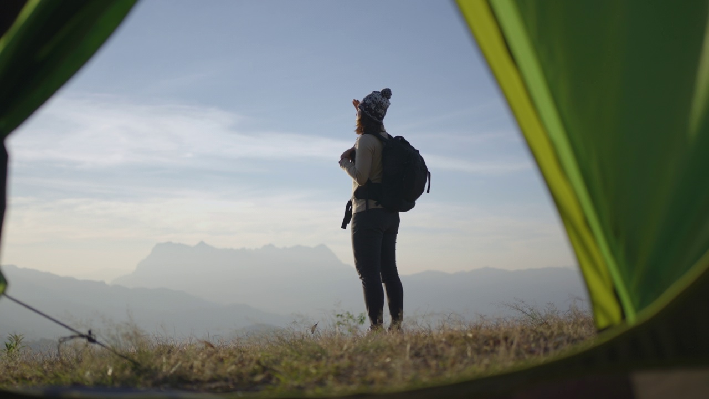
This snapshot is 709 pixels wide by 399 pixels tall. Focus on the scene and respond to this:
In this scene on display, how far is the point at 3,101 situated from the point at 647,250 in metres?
2.95

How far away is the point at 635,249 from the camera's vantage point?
1.96 meters

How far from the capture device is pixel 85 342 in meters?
2.88

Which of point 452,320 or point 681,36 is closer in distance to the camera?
point 681,36

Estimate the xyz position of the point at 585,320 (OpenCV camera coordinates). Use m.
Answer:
(1.61, 0.84, 3.53)

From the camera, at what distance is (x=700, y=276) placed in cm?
175

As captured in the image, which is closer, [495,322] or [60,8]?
[60,8]

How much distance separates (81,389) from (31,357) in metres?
1.84

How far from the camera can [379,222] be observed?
3.89m

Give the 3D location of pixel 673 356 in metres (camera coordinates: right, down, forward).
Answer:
(1.12, 0.55, 1.77)

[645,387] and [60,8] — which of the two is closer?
[645,387]

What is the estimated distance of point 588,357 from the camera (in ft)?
5.82

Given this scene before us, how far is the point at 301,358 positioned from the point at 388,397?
107 centimetres

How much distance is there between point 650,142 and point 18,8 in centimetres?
313

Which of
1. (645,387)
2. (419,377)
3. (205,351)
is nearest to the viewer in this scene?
(645,387)

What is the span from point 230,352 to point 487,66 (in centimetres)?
236

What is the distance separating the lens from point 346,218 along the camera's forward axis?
4.20 m

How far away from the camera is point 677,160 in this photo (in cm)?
192

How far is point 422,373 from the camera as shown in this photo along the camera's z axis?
2117mm

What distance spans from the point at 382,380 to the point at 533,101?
52.0 inches

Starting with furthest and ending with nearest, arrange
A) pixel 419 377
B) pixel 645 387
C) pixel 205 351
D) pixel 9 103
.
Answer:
pixel 205 351 > pixel 9 103 > pixel 419 377 > pixel 645 387

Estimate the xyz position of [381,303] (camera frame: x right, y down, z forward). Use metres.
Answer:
(0.21, 0.81, 3.90)

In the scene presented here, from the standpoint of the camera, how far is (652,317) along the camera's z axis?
181 centimetres
